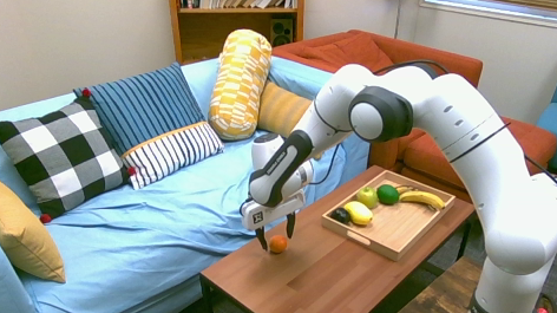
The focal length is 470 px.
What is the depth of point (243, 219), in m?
1.295
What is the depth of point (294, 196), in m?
1.349
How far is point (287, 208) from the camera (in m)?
1.349
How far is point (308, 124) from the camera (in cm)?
100.4
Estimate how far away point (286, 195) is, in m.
1.144
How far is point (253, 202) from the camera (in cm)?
128.6
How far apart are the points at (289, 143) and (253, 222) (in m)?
0.339
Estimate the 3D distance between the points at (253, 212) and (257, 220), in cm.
3.4
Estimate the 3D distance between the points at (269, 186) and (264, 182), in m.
0.015
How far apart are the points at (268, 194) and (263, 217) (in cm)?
20.4
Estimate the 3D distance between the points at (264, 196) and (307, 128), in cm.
21.1
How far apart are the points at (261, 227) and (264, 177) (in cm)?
25.6
